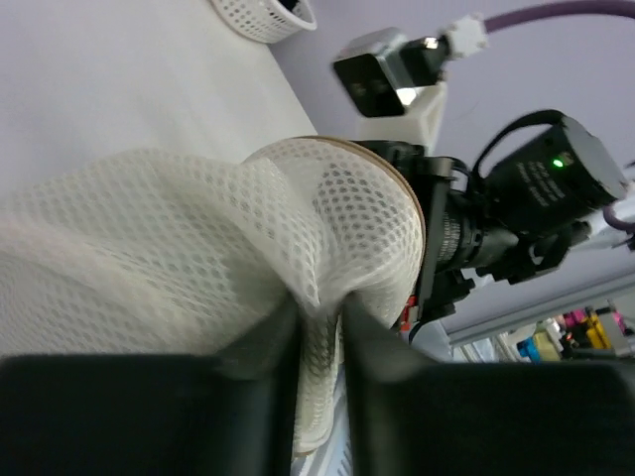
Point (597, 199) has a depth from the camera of 20.7 centimetres.
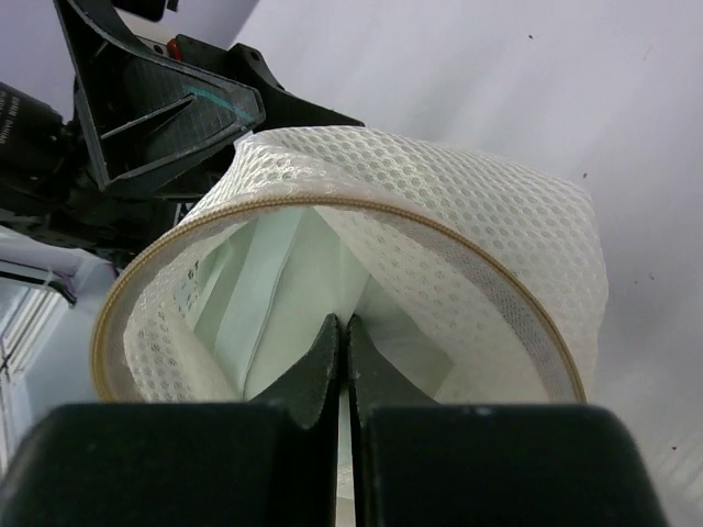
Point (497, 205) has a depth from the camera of 13.1 centimetres.
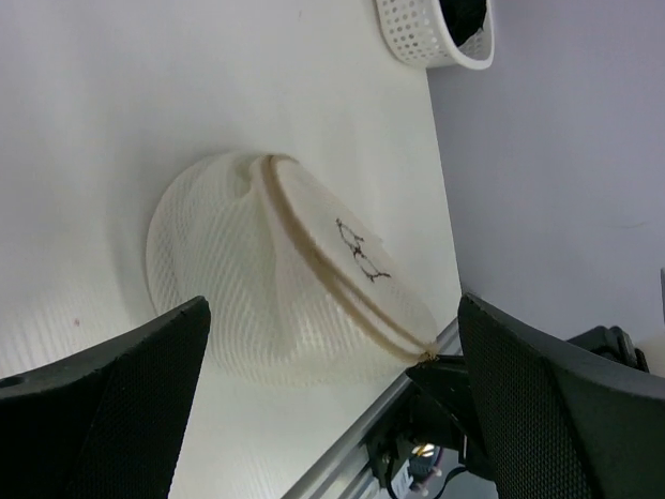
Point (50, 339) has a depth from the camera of 22.9 centimetres.
